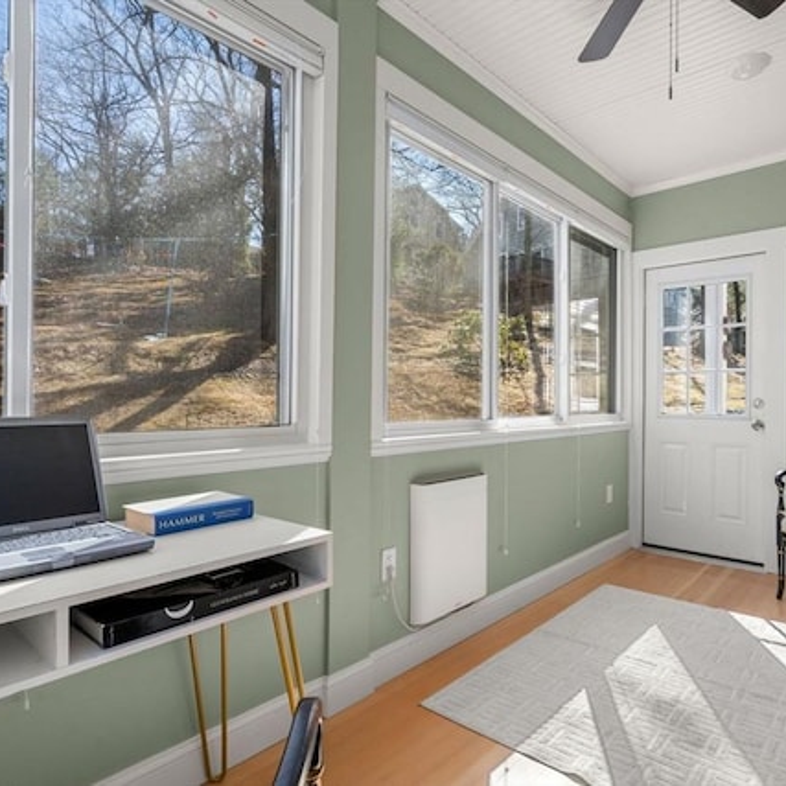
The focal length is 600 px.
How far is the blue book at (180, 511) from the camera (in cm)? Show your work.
Endpoints: (124, 523), (253, 502)
Physical span ≈ 31.0 cm
Span in pixels = √((253 - 124)² + (523 - 502)²) = 131 px
Distance from the camera = focal length · physical span / span in pixels = 600 · 31.0 / 131 = 142.0 cm
